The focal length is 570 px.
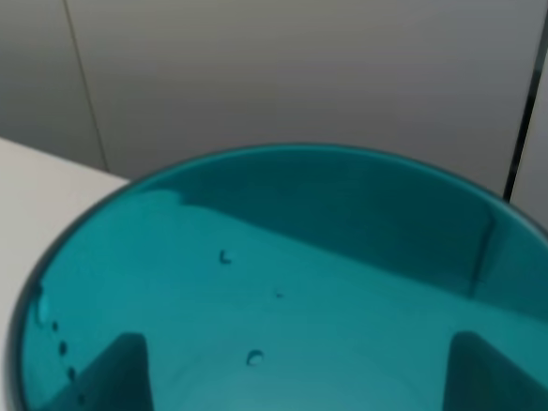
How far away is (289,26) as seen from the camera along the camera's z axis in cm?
39.6

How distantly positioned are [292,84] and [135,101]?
0.156 m

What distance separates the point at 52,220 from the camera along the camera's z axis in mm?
386

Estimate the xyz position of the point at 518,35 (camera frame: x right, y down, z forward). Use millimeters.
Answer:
(142, -99, 334)

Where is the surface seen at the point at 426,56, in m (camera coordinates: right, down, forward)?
(0.097, -0.095, 0.365)

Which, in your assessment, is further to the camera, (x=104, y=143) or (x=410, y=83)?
(x=104, y=143)

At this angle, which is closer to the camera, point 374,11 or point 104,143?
point 374,11

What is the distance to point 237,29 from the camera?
0.415 meters

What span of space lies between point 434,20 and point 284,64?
11.1 centimetres

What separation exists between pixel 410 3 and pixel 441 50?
0.114 feet

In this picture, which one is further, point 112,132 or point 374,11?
point 112,132

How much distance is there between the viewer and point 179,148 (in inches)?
20.14

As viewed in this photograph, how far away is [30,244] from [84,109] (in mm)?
203

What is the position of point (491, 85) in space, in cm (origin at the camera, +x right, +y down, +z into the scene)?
(13.6, -7.5, 35.9)

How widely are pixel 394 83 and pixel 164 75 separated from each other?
192 mm

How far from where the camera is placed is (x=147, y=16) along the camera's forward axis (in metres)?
0.444

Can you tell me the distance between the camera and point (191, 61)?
0.449 metres

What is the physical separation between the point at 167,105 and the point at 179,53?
0.177 ft

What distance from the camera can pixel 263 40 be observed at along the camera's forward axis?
1.348 ft

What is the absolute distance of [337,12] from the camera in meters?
0.375

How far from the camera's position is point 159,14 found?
1.436 ft
